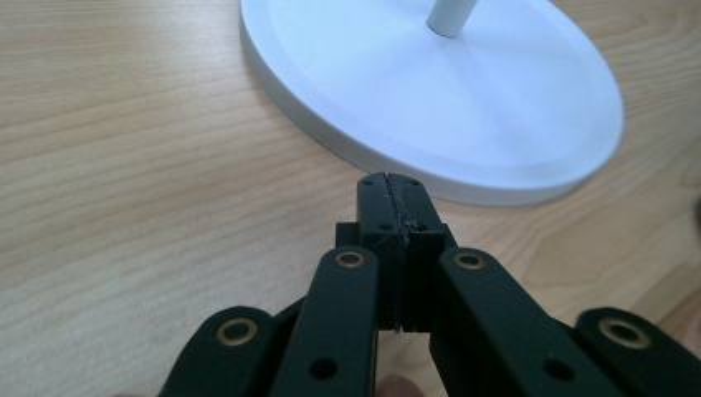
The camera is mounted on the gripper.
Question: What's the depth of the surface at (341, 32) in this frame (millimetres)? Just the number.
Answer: 169

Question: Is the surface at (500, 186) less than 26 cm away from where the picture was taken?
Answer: Yes

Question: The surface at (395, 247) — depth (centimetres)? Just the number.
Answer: 7.8

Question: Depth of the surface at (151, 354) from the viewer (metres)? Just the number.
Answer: 0.092

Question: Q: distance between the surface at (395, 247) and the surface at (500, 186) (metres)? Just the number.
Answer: 0.079

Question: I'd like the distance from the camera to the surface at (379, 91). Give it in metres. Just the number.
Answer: 0.153

